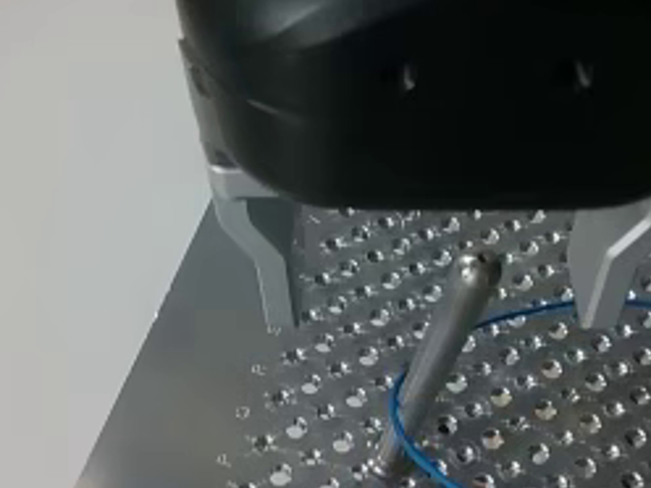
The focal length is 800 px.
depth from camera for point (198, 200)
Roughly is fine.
15 inches
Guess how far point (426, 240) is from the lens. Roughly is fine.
15 inches
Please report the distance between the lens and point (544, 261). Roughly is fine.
15 inches
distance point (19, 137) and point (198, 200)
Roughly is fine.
4 inches
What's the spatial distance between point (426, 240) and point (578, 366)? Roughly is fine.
4 inches
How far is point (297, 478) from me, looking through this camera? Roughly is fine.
12 inches
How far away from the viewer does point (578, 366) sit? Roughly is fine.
14 inches
